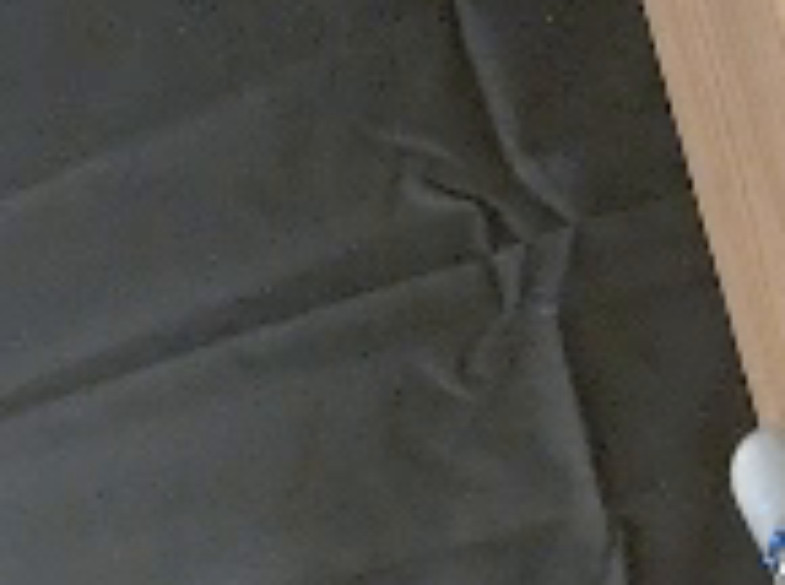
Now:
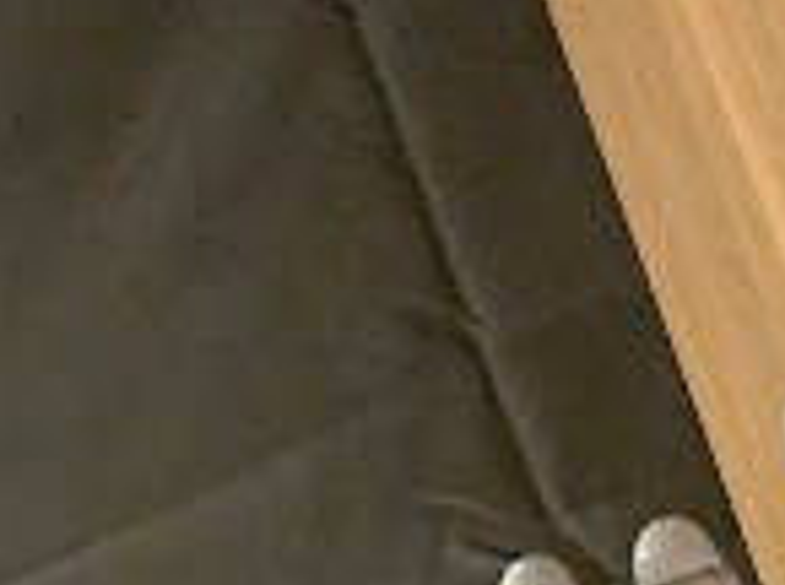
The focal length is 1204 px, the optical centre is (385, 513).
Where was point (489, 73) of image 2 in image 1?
out of view
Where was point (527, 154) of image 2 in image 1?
out of view
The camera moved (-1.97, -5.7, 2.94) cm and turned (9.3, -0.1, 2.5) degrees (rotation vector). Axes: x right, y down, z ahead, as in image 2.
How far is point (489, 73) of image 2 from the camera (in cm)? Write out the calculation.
Same point in image 1: out of view, so can't triangulate
Estimated depth ≈ 54.9 cm
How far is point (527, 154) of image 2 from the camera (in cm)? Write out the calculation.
Same point in image 1: out of view, so can't triangulate
Estimated depth ≈ 53.4 cm
